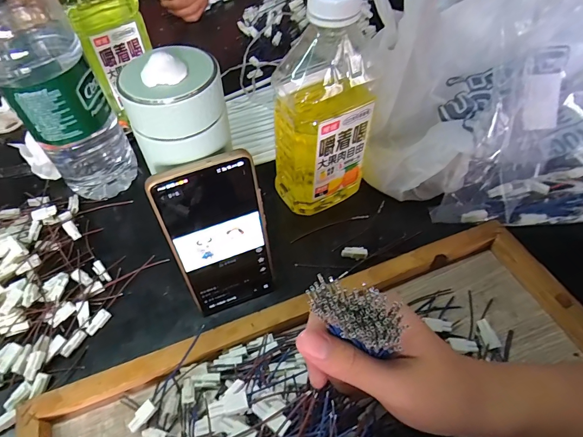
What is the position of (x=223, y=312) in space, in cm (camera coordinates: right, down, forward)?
(-7.0, 9.6, 36.4)

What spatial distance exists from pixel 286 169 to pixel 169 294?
0.182m

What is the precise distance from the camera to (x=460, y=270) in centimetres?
38.8

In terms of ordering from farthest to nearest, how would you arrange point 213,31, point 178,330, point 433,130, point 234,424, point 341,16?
point 213,31 → point 433,130 → point 178,330 → point 341,16 → point 234,424

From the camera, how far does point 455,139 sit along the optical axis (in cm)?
41.4

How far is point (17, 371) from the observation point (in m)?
0.317

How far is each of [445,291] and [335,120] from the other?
0.655ft

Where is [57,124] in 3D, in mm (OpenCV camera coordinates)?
(-236, -95, 348)

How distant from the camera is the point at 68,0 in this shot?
1.345 feet

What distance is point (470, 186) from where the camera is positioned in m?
0.425

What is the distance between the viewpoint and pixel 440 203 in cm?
43.4

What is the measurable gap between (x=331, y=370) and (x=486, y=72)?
1.372 feet

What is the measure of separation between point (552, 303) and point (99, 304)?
439 millimetres

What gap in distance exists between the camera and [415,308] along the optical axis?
36.1 cm

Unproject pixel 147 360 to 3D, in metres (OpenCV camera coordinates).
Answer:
(-0.128, 0.126, 0.311)

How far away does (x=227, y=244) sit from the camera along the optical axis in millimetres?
306

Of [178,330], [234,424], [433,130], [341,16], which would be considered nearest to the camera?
[234,424]

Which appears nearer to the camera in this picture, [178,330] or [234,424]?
[234,424]

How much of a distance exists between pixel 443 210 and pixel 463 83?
159 millimetres

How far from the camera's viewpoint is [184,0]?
2.330ft

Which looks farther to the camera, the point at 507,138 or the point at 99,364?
the point at 507,138

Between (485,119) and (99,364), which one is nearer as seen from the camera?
(99,364)

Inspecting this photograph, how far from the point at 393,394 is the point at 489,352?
17.4 centimetres
